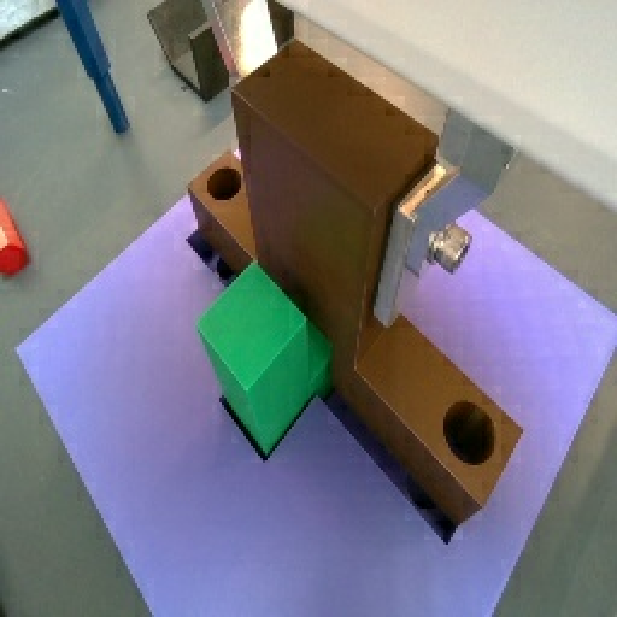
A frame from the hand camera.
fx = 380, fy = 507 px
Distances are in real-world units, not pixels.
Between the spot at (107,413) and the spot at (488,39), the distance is 19cm.
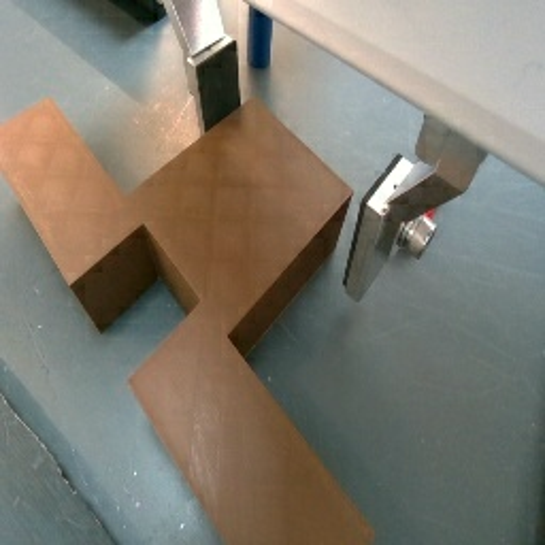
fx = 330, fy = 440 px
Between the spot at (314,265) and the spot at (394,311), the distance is 4cm.
